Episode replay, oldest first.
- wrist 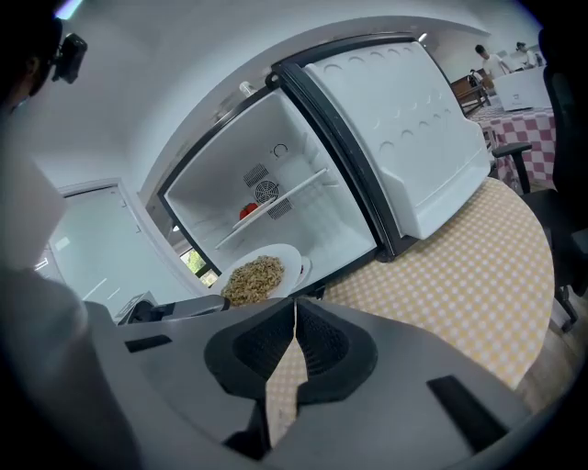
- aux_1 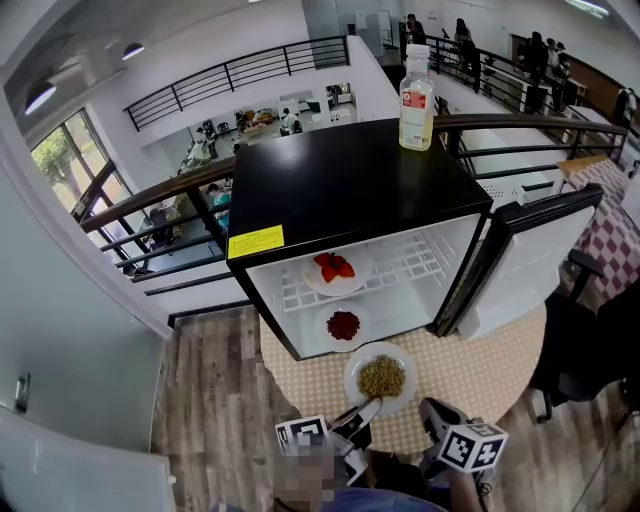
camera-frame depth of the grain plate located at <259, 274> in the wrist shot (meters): 0.174
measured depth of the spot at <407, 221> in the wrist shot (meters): 0.212
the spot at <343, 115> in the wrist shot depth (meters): 0.183
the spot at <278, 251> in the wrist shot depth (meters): 0.210
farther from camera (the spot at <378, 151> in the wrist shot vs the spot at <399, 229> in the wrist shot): spot at <399, 229> in the wrist shot
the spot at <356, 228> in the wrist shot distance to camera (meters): 0.368
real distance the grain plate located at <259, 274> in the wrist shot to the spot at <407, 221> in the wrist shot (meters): 0.264
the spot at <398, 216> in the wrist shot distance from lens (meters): 0.228
